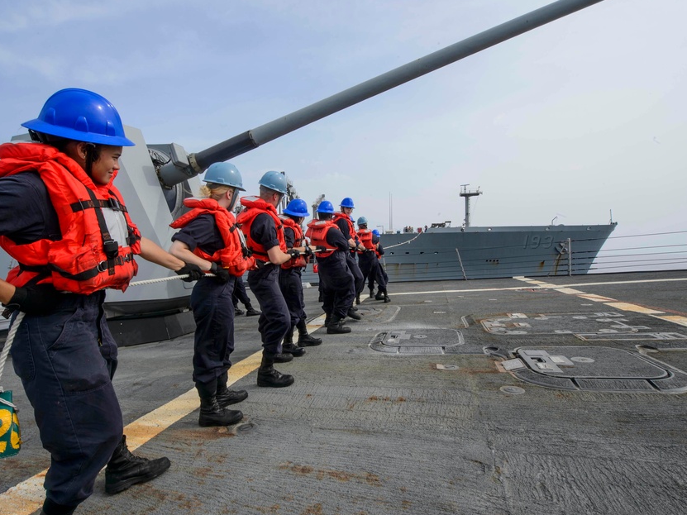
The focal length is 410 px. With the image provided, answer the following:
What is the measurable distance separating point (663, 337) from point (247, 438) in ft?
12.6

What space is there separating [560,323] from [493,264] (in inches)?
756

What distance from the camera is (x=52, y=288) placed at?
1303mm

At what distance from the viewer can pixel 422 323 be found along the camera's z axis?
213 inches

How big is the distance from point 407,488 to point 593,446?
96 centimetres

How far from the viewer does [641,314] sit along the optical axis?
507 cm

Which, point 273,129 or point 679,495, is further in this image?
point 273,129

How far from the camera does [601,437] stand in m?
2.06

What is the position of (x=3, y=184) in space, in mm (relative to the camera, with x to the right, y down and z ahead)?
(-1021, -218, 1176)

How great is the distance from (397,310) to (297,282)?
2.86m

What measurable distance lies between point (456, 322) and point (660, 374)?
253 cm

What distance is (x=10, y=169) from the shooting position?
1251 mm

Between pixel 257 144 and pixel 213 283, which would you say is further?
pixel 257 144

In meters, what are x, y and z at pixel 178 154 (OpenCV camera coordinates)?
(-2.22, -1.38, 5.38)

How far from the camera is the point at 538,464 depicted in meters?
1.84

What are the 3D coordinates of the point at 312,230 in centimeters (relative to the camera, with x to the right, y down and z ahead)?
(-43, -37, 557)

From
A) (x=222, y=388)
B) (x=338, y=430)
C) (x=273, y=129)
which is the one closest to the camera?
(x=338, y=430)

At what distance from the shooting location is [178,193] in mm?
5694

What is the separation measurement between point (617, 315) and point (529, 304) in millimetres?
1398

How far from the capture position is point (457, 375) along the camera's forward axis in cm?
312

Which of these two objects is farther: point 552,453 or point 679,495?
point 552,453

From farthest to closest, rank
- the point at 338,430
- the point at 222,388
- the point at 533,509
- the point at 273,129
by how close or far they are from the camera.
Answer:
1. the point at 273,129
2. the point at 222,388
3. the point at 338,430
4. the point at 533,509

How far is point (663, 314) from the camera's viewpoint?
5.01 metres
